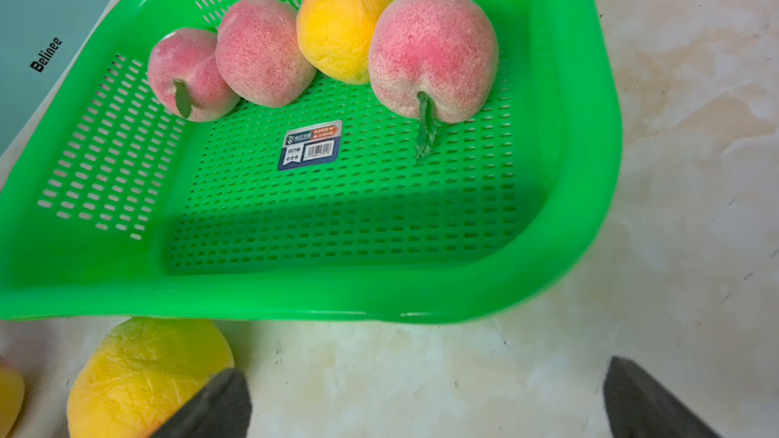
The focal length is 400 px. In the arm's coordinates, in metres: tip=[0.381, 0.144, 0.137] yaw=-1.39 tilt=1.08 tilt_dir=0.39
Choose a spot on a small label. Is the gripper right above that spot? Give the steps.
Small label: at (311, 146)
Where the gripper would land: (520, 415)
Gap right in the image ≈ -0.140 m
Gap up in the image ≈ 0.170 m
Image right, in the arm's axes = (cos(yaw), sin(yaw)) = (cos(-1.39), sin(-1.39)) = (0.180, -0.984)
Image up, in the arm's axes = (-sin(yaw), cos(yaw)) = (0.984, 0.180)
Move = gap right × image right + gap up × image up = -0.140 × (0.180, -0.984) + 0.170 × (0.984, 0.180) = (0.142, 0.168) m
New position = tip + move = (0.381, 0.144) + (0.142, 0.168) = (0.523, 0.312) m
Length of the move = √(0.142² + 0.168²) = 0.220 m
Lined up (within 0.02 m)? 0.220 ≥ 0.02, so no
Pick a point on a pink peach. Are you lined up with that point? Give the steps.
Pink peach: at (268, 72)
Where the gripper would land: (520, 415)
Gap right in the image ≈ -0.150 m
Gap up in the image ≈ 0.202 m
Image right, in the arm's axes = (cos(yaw), sin(yaw)) = (cos(-1.39), sin(-1.39)) = (0.180, -0.984)
Image up, in the arm's axes = (-sin(yaw), cos(yaw)) = (0.984, 0.180)
Move = gap right × image right + gap up × image up = -0.150 × (0.180, -0.984) + 0.202 × (0.984, 0.180) = (0.172, 0.184) m
New position = tip + move = (0.381, 0.144) + (0.172, 0.184) = (0.553, 0.328) m
Length of the move = √(0.172² + 0.184²) = 0.252 m
Lined up (within 0.02 m)? 0.252 ≥ 0.02, so no
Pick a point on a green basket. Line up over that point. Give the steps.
Green basket: at (150, 214)
Where the gripper would land: (520, 415)
Gap right in the image ≈ -0.286 m
Gap up in the image ≈ 0.136 m
Image right, in the arm's axes = (cos(yaw), sin(yaw)) = (cos(-1.39), sin(-1.39)) = (0.180, -0.984)
Image up, in the arm's axes = (-sin(yaw), cos(yaw)) = (0.984, 0.180)
Move = gap right × image right + gap up × image up = -0.286 × (0.180, -0.984) + 0.136 × (0.984, 0.180) = (0.082, 0.306) m
New position = tip + move = (0.381, 0.144) + (0.082, 0.306) = (0.463, 0.450) m
Length of the move = √(0.082² + 0.306²) = 0.317 m
Lined up before the move (within 0.02 m)? 0.317 ≥ 0.02, so no
